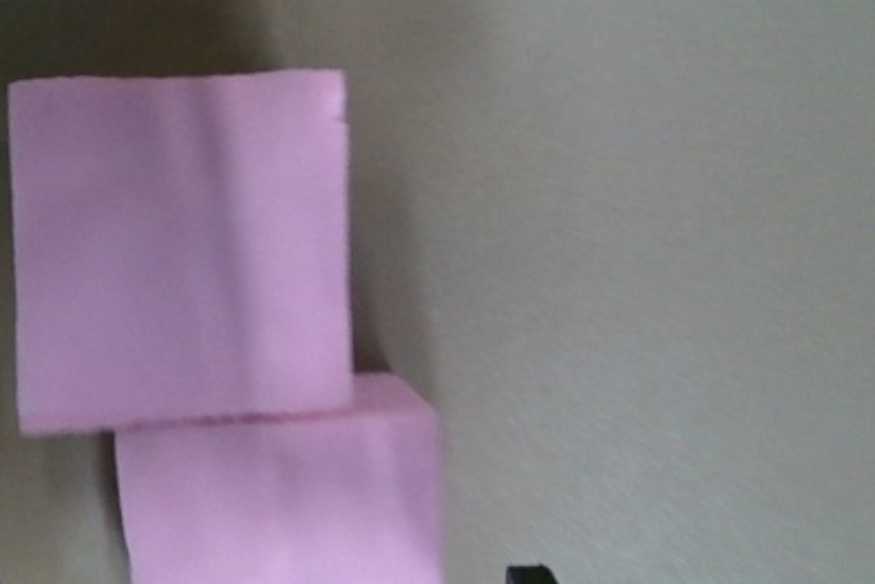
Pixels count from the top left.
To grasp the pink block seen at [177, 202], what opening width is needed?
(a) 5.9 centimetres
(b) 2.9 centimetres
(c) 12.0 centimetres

(a)

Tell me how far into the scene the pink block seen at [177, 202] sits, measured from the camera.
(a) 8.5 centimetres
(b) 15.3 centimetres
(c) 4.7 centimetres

(b)

